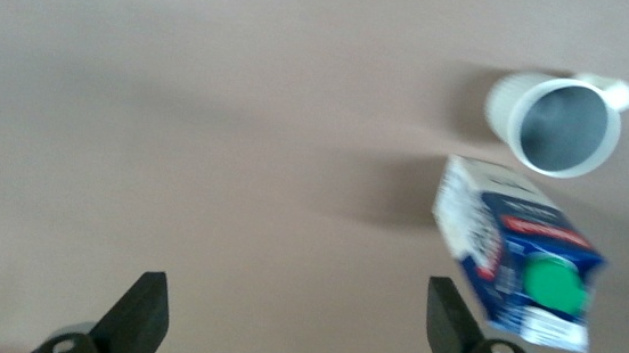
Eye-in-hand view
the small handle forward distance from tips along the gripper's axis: 21.7cm.
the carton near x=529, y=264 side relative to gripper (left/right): Right.
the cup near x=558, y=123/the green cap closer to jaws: The green cap.
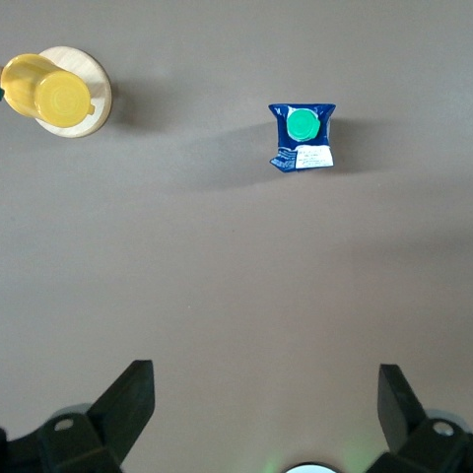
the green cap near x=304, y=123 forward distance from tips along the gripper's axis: 24.2cm.
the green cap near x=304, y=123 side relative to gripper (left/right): Right.
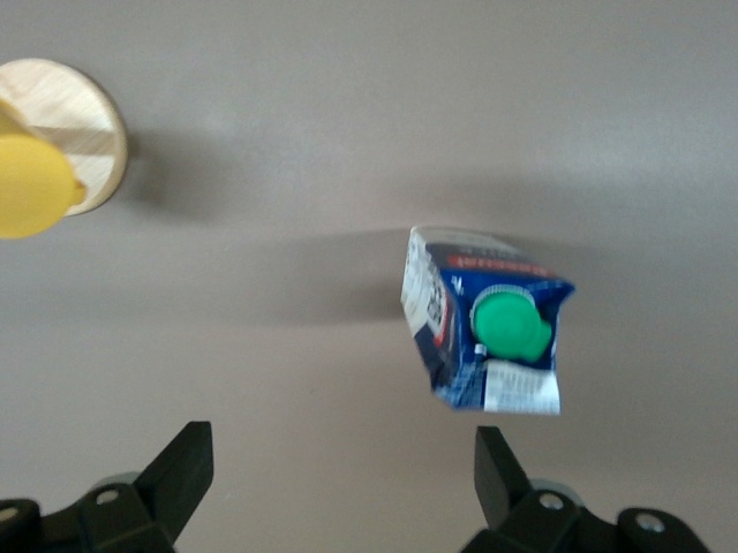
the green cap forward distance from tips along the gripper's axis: 6.0cm.
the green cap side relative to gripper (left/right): Right.
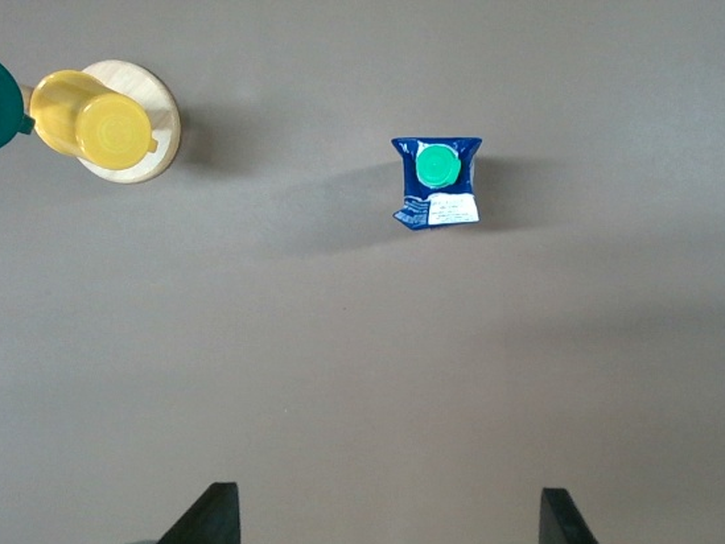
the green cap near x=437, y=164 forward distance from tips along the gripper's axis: 24.1cm.
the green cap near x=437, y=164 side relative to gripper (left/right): Right.
